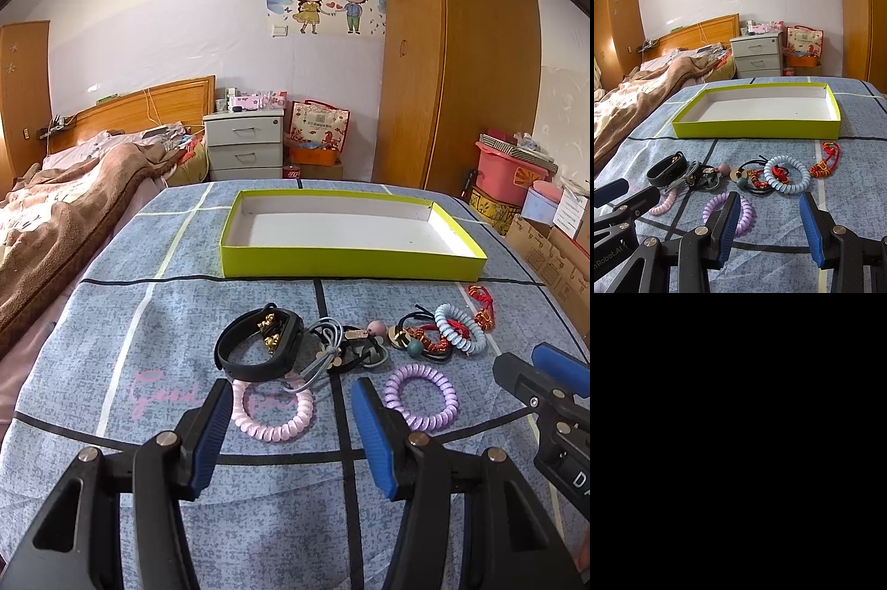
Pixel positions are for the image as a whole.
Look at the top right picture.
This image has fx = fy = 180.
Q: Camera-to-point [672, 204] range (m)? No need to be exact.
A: 0.2
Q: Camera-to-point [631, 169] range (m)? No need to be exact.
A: 0.3
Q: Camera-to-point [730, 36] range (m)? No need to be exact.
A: 1.6
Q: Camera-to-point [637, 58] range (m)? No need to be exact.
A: 1.9
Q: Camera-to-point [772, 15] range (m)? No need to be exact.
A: 1.4
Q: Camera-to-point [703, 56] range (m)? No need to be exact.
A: 1.4
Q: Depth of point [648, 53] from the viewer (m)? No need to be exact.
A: 2.0
